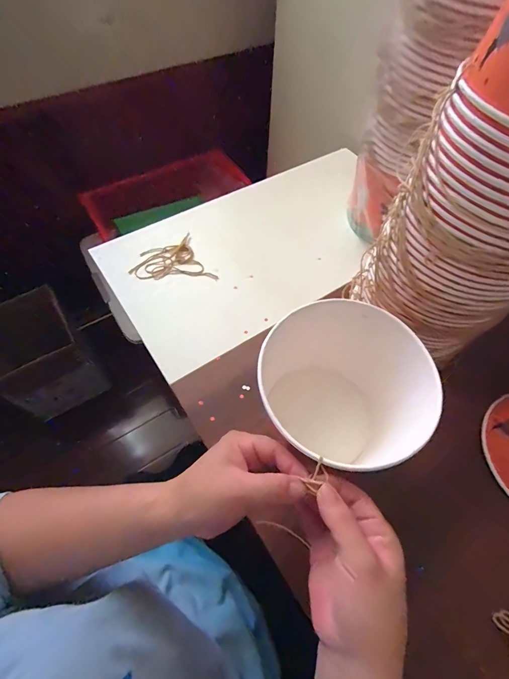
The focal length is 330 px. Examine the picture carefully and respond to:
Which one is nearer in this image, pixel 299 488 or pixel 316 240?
pixel 299 488

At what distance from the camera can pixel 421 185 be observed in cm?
29.3

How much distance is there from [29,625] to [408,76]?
61.5 centimetres

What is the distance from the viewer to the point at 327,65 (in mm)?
908

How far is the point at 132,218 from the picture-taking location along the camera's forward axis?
0.920m

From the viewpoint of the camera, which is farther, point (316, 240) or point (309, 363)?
point (316, 240)

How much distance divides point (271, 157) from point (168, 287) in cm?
81.4

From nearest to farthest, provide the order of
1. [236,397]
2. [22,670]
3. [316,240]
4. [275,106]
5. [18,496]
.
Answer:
1. [22,670]
2. [18,496]
3. [236,397]
4. [316,240]
5. [275,106]

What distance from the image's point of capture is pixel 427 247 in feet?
1.014

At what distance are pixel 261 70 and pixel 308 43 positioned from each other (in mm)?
154

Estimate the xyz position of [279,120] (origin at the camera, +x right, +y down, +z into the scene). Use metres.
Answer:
(0.078, -0.671, 1.012)

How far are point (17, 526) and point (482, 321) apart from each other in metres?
0.484

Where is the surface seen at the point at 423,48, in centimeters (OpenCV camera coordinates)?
(18.4, -31.8, 36.0)

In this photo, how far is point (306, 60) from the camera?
89.7cm

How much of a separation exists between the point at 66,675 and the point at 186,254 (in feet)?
1.582

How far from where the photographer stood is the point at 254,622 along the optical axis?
39.7 cm

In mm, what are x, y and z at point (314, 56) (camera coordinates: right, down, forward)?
(161, -765, 890)

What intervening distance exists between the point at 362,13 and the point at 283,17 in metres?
0.197

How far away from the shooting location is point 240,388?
426 millimetres

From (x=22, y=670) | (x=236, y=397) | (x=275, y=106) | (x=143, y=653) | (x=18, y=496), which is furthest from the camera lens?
(x=275, y=106)

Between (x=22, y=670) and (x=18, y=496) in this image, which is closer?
(x=22, y=670)

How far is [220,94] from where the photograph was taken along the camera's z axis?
94.7 centimetres

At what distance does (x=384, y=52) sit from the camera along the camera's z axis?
391mm
